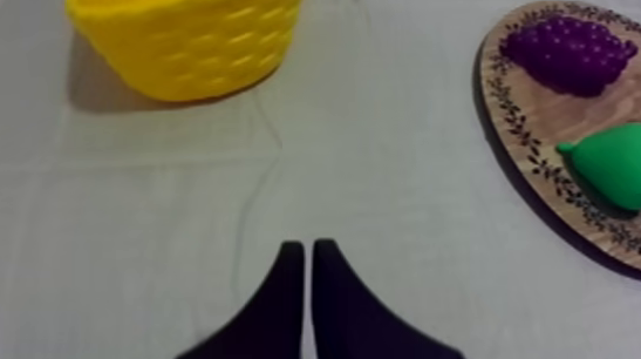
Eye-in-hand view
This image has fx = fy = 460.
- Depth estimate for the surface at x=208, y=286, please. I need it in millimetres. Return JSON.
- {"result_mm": 280}
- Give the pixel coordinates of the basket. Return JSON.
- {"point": [190, 21]}
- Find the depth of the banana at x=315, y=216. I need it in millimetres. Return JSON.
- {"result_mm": null}
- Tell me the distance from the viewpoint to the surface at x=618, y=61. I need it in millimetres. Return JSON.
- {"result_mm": 337}
